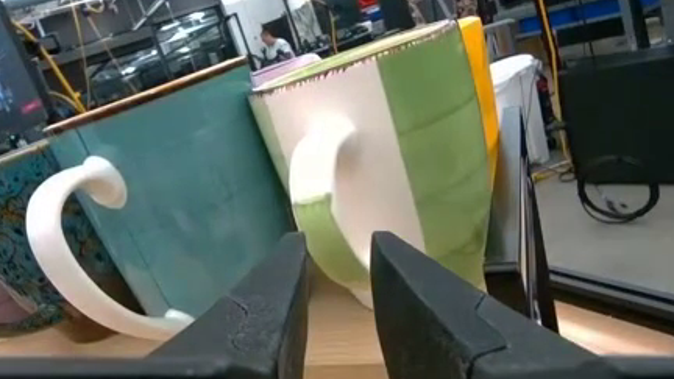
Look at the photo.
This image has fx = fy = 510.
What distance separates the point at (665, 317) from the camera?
~394 mm
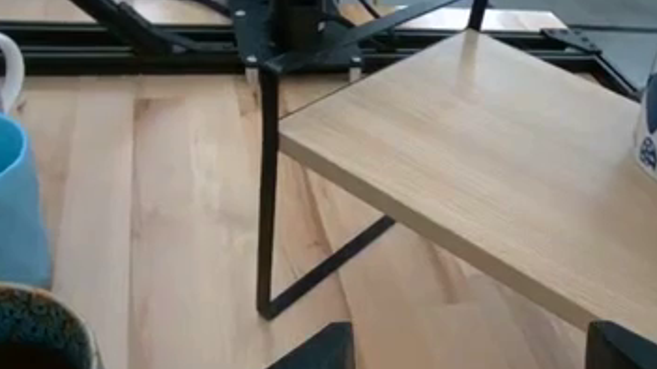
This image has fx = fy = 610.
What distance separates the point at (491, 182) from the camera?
~293 mm
